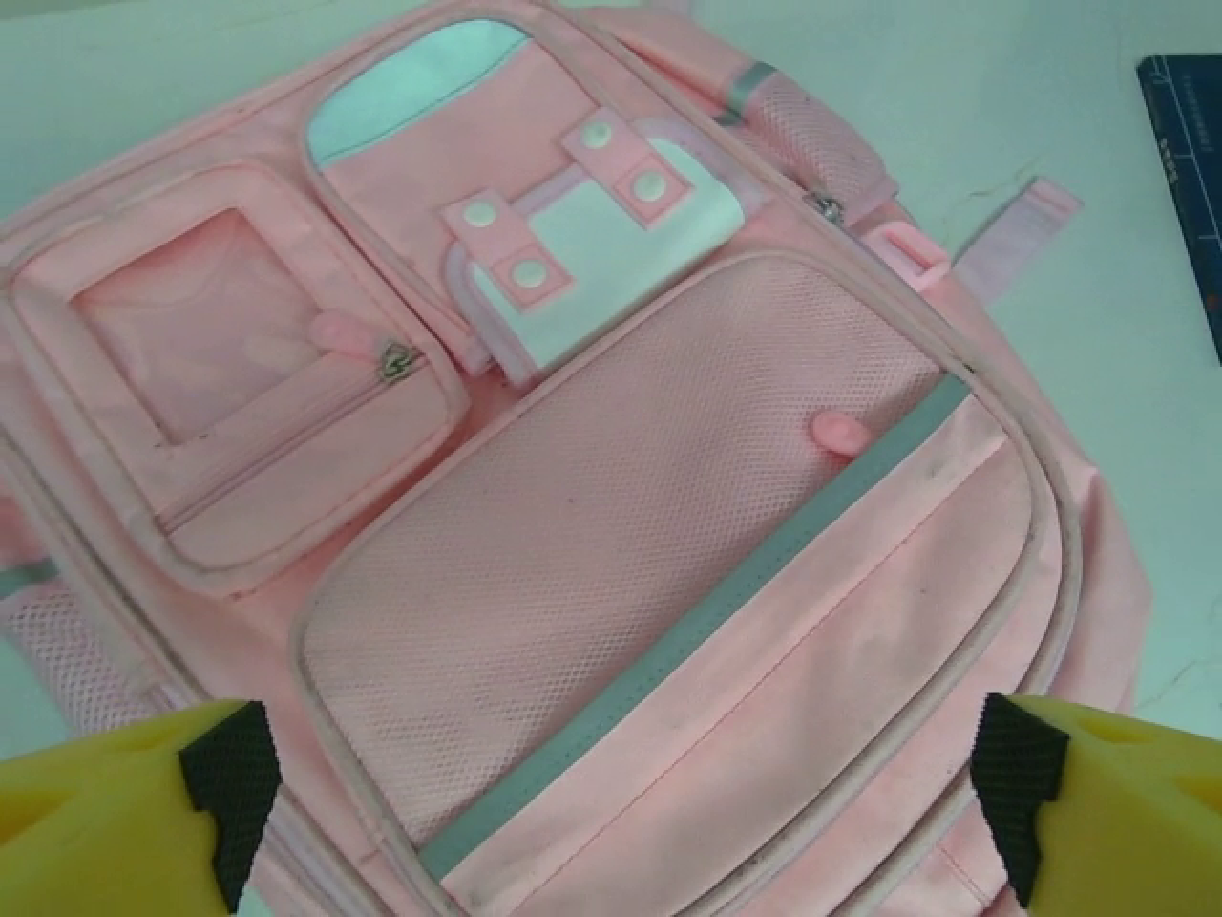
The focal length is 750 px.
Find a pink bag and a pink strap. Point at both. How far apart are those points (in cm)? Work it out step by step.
Pink bag: at (745, 600), depth ≈ 21.2 cm
Pink strap: at (1033, 218), depth ≈ 38.4 cm
Difference in the image plane ≈ 24.3 cm
Depth difference = 38.4 - 21.2 = 17.2 cm
Straight-line distance = sqrt(difference in the image plane^2 + depth difference^2) = sqrt(24.3^2 + 17.2^2) = 29.8 cm
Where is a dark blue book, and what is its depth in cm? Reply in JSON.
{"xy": [1180, 85], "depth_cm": 40.9}
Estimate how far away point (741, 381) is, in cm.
24.8
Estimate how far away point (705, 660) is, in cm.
20.9
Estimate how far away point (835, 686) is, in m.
0.21
